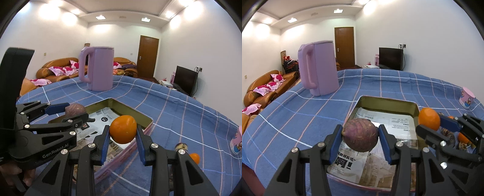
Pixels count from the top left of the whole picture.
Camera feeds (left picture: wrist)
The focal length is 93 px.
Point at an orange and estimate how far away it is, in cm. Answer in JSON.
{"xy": [123, 131], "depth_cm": 10.0}
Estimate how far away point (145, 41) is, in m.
3.45
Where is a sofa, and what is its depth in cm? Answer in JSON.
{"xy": [58, 78], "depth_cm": 161.1}
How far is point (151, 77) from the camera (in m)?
4.24
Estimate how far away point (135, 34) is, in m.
3.32
